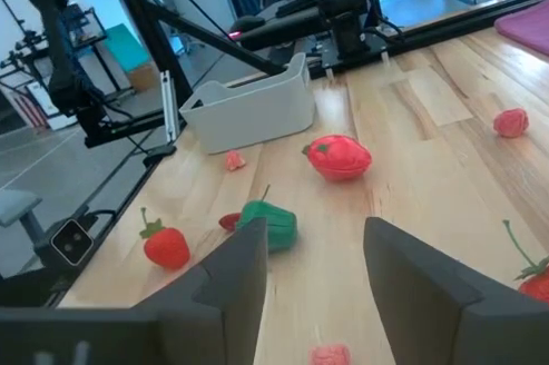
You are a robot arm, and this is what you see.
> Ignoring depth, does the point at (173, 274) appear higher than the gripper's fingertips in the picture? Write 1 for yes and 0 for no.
0
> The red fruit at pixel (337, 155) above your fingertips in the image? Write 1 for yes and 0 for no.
1
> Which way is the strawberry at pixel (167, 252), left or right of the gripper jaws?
Left
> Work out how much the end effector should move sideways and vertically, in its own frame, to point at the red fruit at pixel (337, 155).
1.6 inches right, 2.5 inches down
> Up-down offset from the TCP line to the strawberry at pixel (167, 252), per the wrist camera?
5.8 inches down
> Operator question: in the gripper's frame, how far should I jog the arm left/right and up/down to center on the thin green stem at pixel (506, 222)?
6.2 inches right, 3.2 inches down
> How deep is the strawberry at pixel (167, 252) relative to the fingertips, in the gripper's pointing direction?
8.1 inches
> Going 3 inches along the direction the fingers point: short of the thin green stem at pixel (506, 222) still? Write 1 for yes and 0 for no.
1
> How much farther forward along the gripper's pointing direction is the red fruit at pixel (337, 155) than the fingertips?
10.0 inches
